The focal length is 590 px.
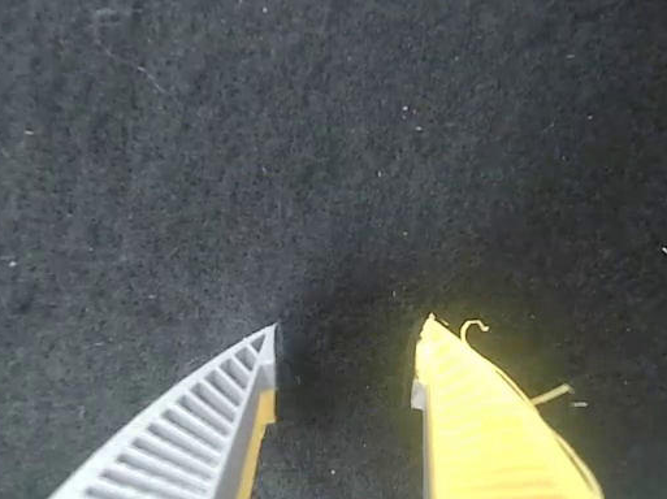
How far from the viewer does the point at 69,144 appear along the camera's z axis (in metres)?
0.124

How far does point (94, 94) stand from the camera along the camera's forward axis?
0.123m

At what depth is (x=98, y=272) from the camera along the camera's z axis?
12.8 centimetres

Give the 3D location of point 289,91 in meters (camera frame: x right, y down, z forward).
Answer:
(-0.009, -0.033, 0.124)

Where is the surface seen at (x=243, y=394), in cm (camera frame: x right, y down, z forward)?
(-1.6, 2.5, 10.4)

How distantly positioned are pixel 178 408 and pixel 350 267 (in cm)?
4.8

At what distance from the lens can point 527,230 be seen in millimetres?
129

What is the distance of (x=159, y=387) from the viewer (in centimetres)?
13.2

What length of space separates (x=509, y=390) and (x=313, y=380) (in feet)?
0.158

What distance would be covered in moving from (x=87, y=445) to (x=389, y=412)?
68mm

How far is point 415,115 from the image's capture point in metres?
0.125

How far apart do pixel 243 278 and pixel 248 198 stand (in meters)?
0.018

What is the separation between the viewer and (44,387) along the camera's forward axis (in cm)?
13.1

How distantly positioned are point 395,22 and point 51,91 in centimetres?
7.2

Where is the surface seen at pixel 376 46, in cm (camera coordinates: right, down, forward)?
(0.9, -4.2, 12.3)

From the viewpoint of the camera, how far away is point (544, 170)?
0.419 ft

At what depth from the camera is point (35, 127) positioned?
0.405 ft

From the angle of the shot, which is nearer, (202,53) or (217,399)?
(217,399)

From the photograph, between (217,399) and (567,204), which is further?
(567,204)

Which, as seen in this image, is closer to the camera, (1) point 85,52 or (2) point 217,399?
(2) point 217,399
